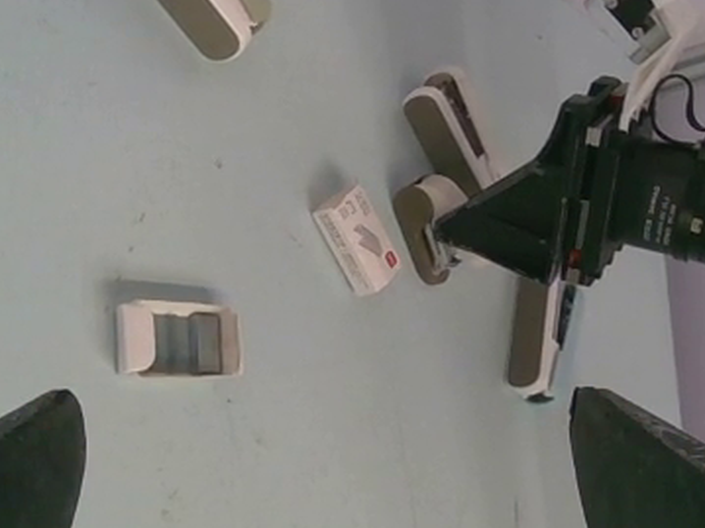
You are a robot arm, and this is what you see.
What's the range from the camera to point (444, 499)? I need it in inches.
20.0
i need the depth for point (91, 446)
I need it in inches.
13.2
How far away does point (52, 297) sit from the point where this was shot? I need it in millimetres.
335
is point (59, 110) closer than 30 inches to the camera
Yes
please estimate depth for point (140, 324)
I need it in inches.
13.6
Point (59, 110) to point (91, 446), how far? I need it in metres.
0.140
